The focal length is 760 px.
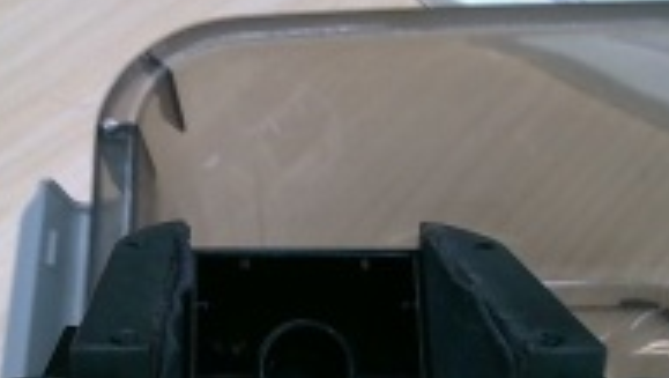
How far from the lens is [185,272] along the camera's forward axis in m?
0.100

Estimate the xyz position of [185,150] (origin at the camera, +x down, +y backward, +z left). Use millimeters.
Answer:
(-11, -213, 43)

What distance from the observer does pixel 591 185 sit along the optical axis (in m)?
0.338

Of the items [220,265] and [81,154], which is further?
[81,154]

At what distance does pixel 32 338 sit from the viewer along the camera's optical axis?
165 millimetres

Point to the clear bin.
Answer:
(545,57)

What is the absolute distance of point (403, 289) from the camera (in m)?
0.111

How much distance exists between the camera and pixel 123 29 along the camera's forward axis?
36.7 cm

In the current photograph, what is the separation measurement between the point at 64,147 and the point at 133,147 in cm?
16.6

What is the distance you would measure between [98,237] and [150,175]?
2.9 cm

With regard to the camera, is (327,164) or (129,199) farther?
(327,164)

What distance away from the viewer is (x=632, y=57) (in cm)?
21.8

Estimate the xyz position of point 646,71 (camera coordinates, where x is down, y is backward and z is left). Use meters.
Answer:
(-0.032, -0.223, -0.085)

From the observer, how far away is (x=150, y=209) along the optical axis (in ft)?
0.619

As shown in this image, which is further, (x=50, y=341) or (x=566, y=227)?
(x=566, y=227)

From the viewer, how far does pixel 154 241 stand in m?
0.103

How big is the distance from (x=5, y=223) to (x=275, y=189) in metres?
0.130
